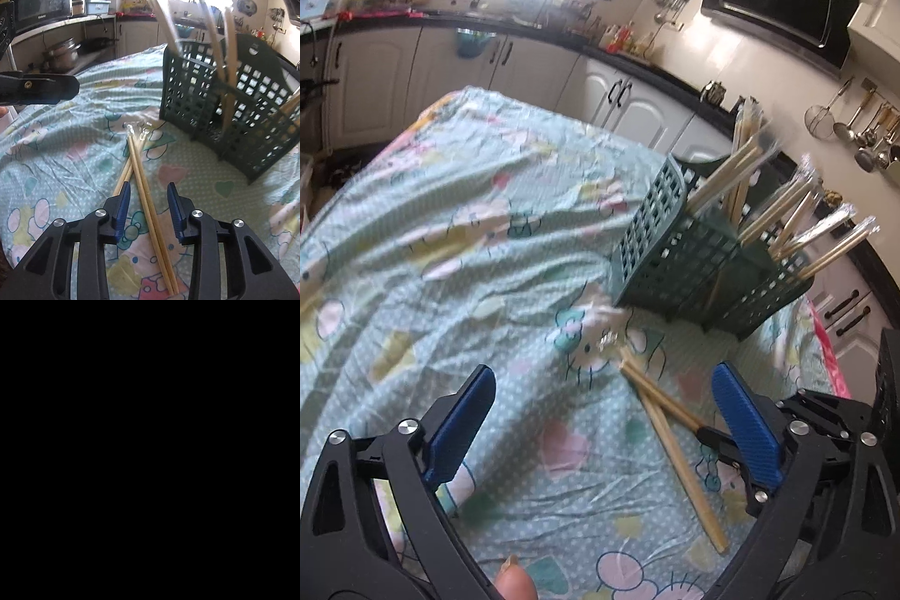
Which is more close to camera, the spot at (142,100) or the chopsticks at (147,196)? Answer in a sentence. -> The spot at (142,100) and the chopsticks at (147,196) differ in depth, and the closer of them is the chopsticks at (147,196).
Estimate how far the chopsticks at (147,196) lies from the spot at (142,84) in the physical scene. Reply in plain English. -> Straight-line distance, the spot at (142,84) to the chopsticks at (147,196): 23.1 cm.
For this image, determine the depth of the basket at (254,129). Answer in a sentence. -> Seen from the camera, the basket at (254,129) lies at a depth of 12.1 cm.
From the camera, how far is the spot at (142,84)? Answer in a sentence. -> The spot at (142,84) sits 27.5 cm from the camera.
